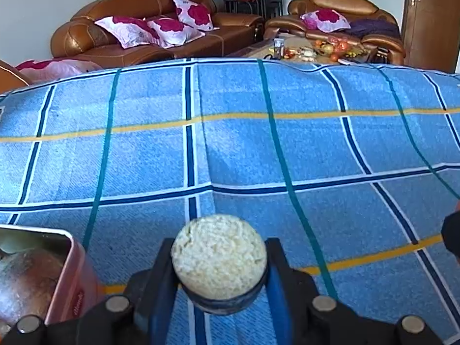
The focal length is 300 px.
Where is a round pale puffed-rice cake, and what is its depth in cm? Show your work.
Location: (219, 255)
Endpoints: (173, 266), (265, 247)
Size in the image = sqrt((265 - 173)^2 + (266 - 247)^2) = 94 px
True size: about 3.3 cm
Distance from the camera = focal length * true size / size in the image = 300 * 3.3 / 94 = 10.5 cm
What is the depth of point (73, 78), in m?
0.301
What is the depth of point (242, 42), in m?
2.803
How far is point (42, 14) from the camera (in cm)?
184.0
